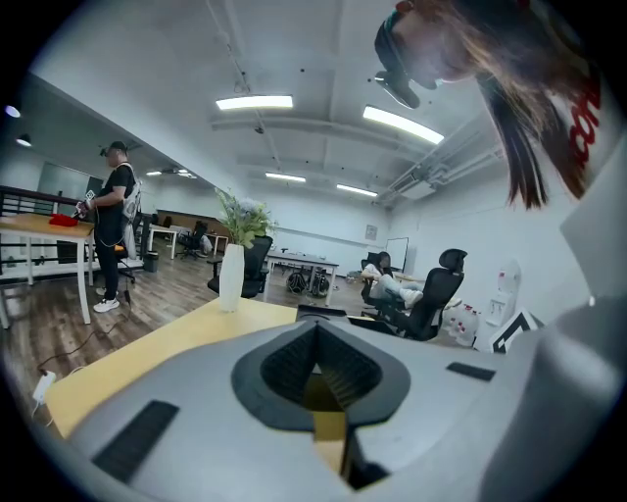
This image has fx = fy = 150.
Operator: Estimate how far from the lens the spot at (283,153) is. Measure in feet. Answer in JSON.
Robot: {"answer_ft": 12.1}
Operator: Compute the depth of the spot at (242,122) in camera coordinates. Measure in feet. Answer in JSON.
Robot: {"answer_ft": 8.3}
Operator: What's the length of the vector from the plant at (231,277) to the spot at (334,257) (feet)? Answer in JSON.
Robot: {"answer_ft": 16.5}
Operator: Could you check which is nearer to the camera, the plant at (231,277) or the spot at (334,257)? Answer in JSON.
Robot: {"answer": "plant at (231,277)"}
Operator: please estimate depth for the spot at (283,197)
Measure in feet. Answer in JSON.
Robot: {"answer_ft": 16.9}
